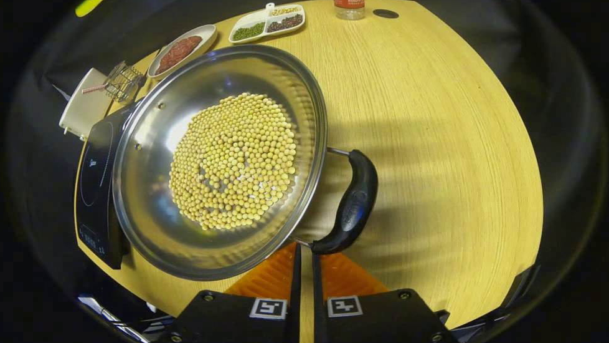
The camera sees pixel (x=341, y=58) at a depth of 24.7 centimetres.
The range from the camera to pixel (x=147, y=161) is 22.5 centimetres.
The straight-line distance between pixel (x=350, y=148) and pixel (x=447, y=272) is 18.8 centimetres.
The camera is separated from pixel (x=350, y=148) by 20.4 centimetres.
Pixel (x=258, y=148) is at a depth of 21.4 centimetres.
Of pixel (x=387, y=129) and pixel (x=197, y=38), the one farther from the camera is pixel (x=197, y=38).
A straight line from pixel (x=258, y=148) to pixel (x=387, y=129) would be 14.4 centimetres long.
